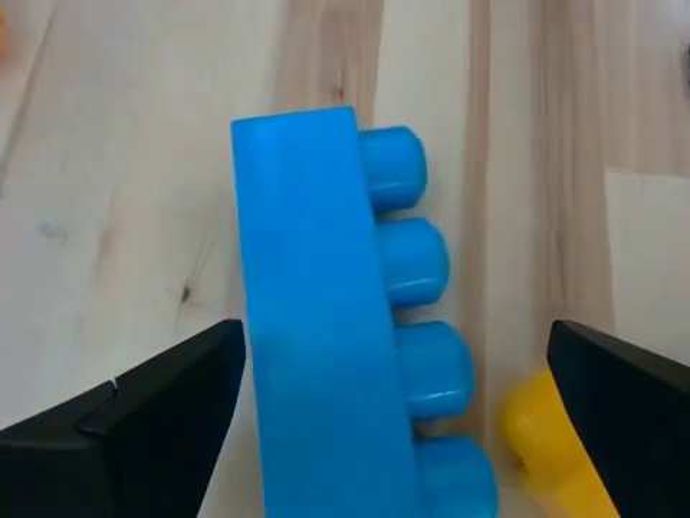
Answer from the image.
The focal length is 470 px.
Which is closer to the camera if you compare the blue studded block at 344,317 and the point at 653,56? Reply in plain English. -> From the camera's viewpoint, the closer of the blue studded block at 344,317 and the point at 653,56 is the blue studded block at 344,317.
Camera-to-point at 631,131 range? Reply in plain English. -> In this image, the depth of the point at 631,131 is roughly 6.9 inches.
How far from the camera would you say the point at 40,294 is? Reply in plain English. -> The camera sees the point at 40,294 at a depth of 6.2 inches.
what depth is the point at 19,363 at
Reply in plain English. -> From the viewpoint of this photo, the point at 19,363 is 6.0 inches away.
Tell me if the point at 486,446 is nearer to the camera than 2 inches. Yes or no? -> no
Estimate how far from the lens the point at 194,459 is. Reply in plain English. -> Judging by eye, the point at 194,459 is 3.2 inches from the camera.
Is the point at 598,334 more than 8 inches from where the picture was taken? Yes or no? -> no
